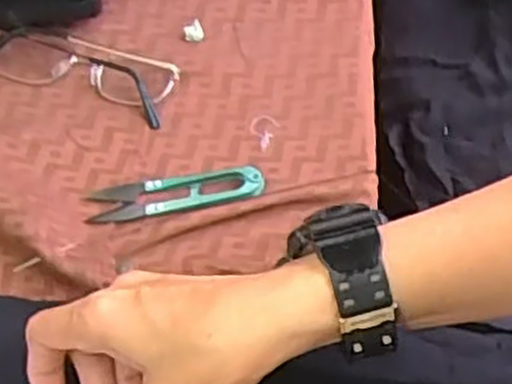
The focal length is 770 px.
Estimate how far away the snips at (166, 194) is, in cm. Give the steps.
Endpoints: (87, 218), (265, 187)
Real span ≈ 10.5 cm
Apparent span = √((265 − 87)² + (218 − 187)²) = 181 px
Distance from the camera = focal length × real span ÷ apparent span = 770 × 10.5 ÷ 181 = 44.7 cm
